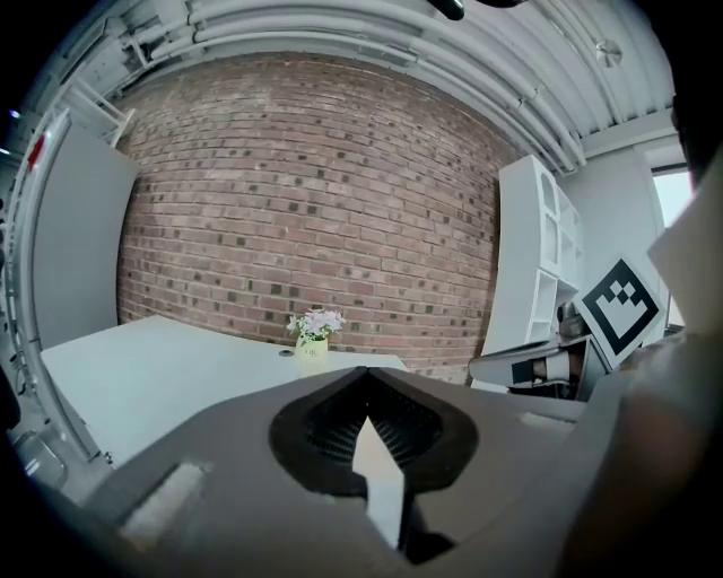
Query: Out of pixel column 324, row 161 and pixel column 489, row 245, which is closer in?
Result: pixel column 324, row 161
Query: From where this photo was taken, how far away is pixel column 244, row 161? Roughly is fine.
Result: ~22 in
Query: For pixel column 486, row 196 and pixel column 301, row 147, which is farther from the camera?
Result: pixel column 486, row 196
